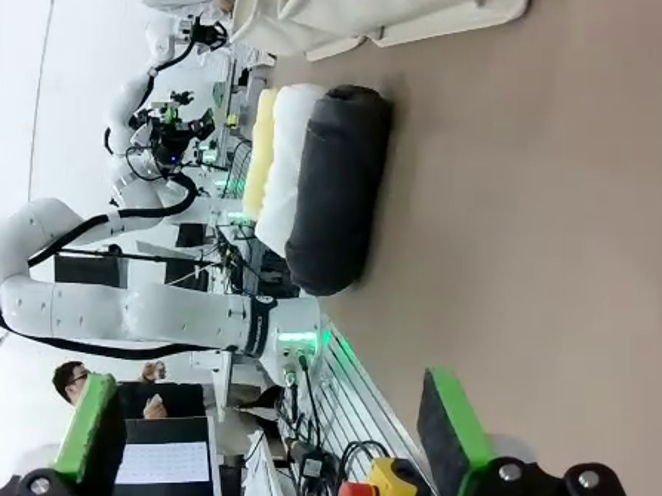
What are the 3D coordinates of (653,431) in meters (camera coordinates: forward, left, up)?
(0.202, -0.147, -0.081)

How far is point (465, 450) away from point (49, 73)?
4457mm

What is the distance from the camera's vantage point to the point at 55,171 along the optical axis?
3.888 meters

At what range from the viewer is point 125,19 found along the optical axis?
379.3 centimetres

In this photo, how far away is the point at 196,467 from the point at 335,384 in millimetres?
512

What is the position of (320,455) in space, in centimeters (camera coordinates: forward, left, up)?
(95.6, 1.4, -38.8)

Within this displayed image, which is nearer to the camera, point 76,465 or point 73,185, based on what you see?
point 76,465

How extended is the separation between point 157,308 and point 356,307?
0.520 metres

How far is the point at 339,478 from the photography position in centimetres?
88.2

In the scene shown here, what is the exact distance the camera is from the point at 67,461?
0.097 metres

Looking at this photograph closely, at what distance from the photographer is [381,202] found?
0.532 meters

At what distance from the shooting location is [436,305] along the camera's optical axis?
40.8cm

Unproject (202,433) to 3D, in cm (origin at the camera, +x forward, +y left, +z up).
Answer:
(133.9, 33.5, -49.3)

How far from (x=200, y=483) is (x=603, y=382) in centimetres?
116.6

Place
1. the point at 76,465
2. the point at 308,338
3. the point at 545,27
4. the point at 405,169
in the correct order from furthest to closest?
the point at 308,338
the point at 405,169
the point at 545,27
the point at 76,465

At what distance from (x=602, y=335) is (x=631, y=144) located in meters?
0.095

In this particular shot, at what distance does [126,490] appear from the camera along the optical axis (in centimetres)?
112.1

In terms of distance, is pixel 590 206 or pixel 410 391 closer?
pixel 590 206

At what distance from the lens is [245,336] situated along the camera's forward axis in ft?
3.387

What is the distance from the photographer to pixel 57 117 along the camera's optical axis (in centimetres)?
378.8

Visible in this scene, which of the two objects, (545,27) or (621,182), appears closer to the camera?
(621,182)

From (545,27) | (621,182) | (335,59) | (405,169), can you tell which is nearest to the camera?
(621,182)

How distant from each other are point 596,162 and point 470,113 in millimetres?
142
